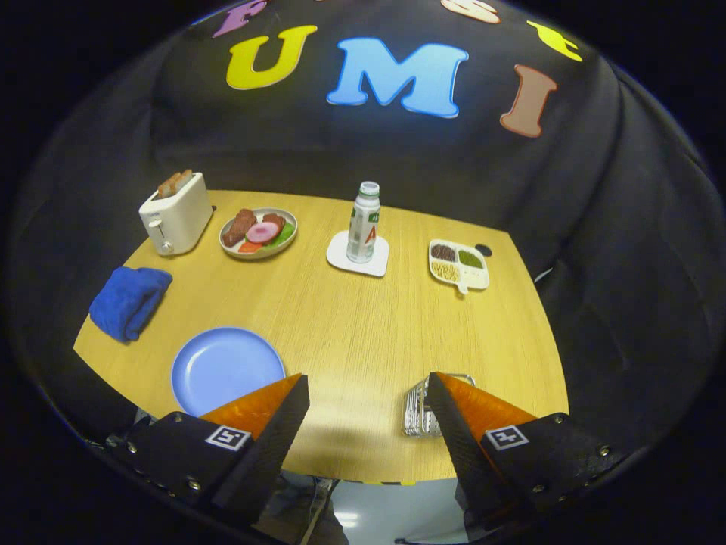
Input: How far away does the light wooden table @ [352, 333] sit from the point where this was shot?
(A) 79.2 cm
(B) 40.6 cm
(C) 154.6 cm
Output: B
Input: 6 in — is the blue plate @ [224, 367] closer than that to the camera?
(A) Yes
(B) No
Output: B
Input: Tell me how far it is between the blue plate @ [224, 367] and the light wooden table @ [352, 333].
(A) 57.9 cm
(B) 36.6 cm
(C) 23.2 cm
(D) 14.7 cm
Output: C
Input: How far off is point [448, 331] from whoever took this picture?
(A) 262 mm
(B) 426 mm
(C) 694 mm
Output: B
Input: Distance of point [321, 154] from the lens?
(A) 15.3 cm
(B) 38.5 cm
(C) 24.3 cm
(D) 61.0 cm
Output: D
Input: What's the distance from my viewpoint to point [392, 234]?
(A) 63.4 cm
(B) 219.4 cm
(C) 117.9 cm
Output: A
